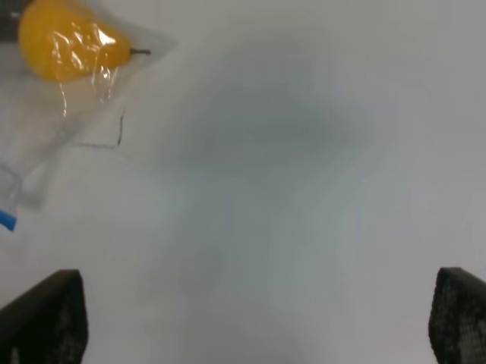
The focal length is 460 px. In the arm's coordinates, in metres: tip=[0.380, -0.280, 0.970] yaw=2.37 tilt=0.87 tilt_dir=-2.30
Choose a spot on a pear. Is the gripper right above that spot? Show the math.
Pear: at (65, 42)
Spot straight below the gripper: below the picture
Error right in the picture ≈ -0.159 m
Error up in the picture ≈ 0.271 m
Picture right, in the arm's axes = (cos(yaw), sin(yaw)) = (cos(2.37), sin(2.37)) = (-0.717, 0.697)
Picture up, in the arm's axes = (-sin(yaw), cos(yaw)) = (-0.697, -0.717)
Move = error right * picture right + error up * picture up = -0.159 * (-0.717, 0.697) + 0.271 * (-0.697, -0.717) = (-0.075, -0.305) m
New position = tip + move = (0.380, -0.280) + (-0.075, -0.305) = (0.305, -0.585) m
Distance to move = sqrt((-0.075)^2 + (-0.305)^2) = 0.314 m
Lined up (within 0.02 m)? 0.314 >= 0.02, so no
